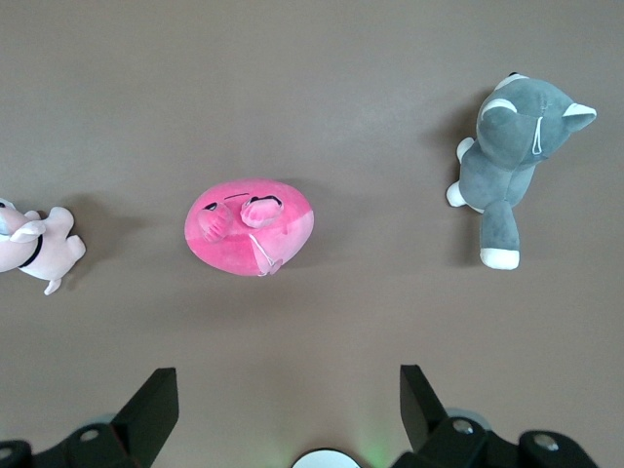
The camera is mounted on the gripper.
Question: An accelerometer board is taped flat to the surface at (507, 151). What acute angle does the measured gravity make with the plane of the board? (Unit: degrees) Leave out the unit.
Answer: 37

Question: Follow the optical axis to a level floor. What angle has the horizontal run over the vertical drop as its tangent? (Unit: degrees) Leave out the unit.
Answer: 10

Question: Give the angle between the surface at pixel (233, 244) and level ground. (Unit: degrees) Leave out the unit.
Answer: 27

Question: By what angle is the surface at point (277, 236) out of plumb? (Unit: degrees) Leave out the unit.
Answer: 48

